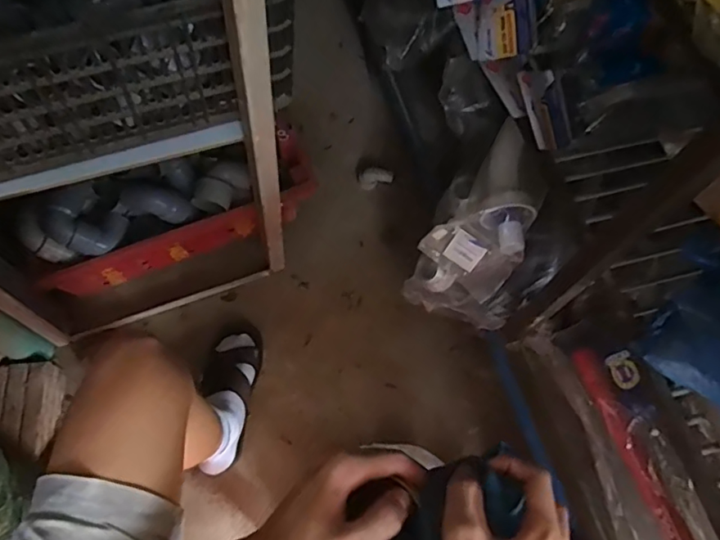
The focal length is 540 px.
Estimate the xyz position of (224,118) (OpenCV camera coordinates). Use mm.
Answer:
(-190, -213, 742)

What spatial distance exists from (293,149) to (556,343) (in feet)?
1.885

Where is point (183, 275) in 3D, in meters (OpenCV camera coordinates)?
(-0.356, 0.011, 1.063)

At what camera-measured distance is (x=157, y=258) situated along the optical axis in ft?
3.261

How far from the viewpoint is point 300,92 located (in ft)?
4.121

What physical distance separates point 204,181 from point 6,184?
32.1 centimetres

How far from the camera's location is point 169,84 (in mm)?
686

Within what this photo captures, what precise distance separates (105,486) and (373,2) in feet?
3.269

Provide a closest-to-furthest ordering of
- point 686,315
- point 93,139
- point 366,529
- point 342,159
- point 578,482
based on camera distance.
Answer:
point 366,529 < point 686,315 < point 93,139 < point 578,482 < point 342,159

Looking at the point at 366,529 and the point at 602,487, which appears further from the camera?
the point at 602,487

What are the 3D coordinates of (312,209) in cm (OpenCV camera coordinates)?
(-10.0, -12.4, 110.0)

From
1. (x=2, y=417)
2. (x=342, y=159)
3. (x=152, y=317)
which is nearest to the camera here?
(x=2, y=417)

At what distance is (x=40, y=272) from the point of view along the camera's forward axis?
2.900ft

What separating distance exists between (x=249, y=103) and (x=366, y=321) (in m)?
0.536

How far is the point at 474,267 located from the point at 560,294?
0.180 m

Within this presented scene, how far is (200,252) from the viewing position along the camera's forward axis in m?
1.033

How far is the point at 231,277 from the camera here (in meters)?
1.078

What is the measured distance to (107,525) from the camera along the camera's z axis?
36.9 cm

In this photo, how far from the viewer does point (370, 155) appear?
1.206 metres

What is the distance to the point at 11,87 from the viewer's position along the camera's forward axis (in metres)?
0.562

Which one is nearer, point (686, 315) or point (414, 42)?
point (686, 315)

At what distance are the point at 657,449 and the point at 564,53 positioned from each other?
1.741ft
